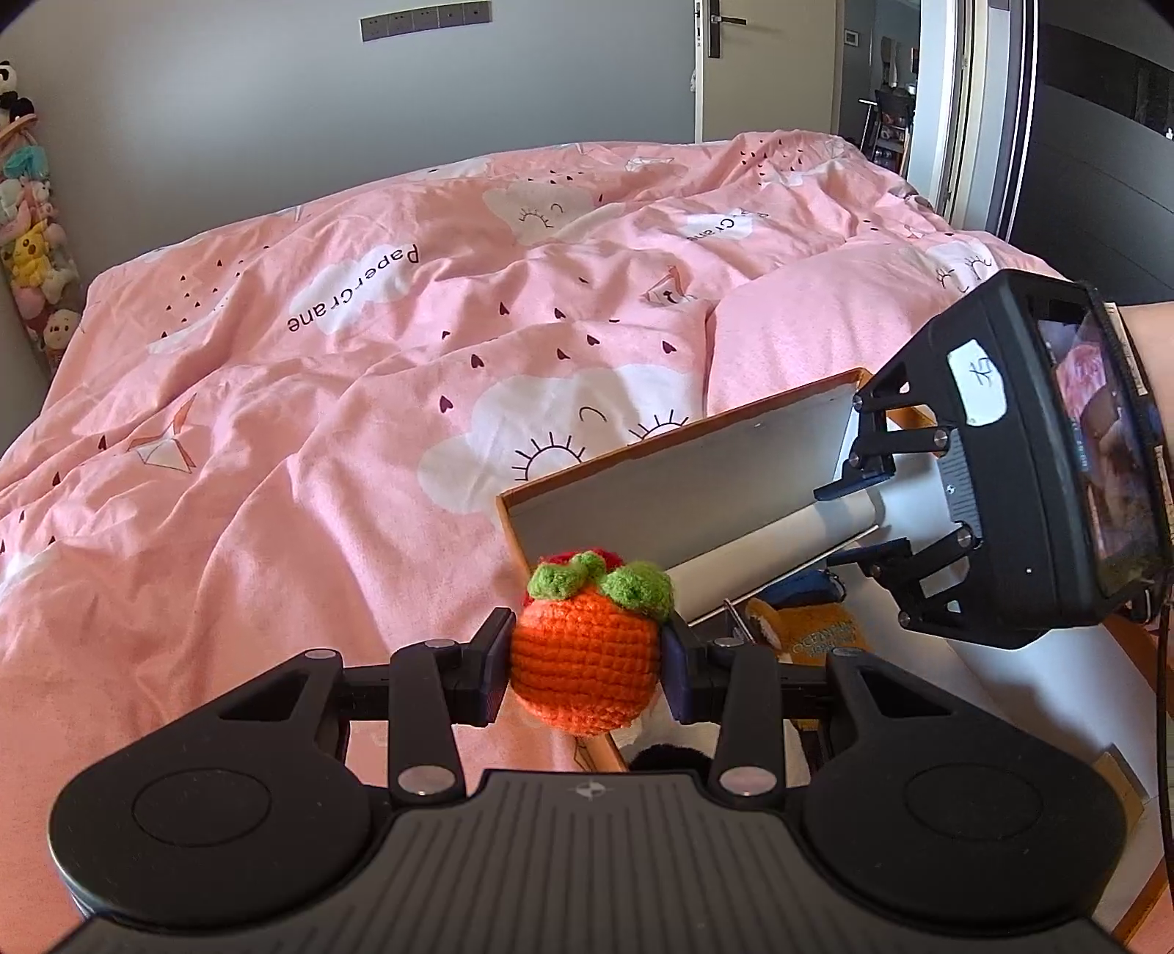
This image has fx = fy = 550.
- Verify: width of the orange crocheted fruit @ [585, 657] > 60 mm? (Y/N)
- N
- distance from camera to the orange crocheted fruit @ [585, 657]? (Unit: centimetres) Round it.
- I'd estimate 12 cm.
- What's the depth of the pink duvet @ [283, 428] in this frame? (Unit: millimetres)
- About 331 mm.
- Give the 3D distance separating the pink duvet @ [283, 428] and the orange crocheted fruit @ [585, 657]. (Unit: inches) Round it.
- Just about 12 in.
